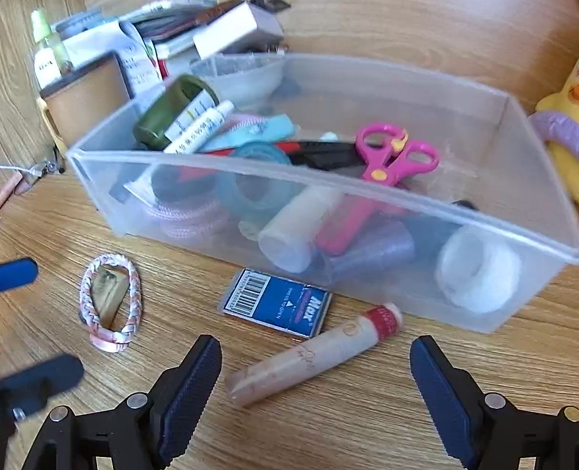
The spot at pixel 170,73 has a depth from the camera of 27.3 centimetres.
The actual distance between the spot at pixel 448,194 and the spot at pixel 435,308 is close to 10.5 centimetres.
The spot at pixel 510,214 is at a depth of 14.0 centimetres.
The spot at pixel 452,395 lies at roughly 6.6 centimetres from the camera.
Depth comparison of the spot at pixel 448,194 and the spot at pixel 82,308: the farther is the spot at pixel 448,194.
The camera sees the spot at pixel 435,308 at a depth of 12.5 centimetres.
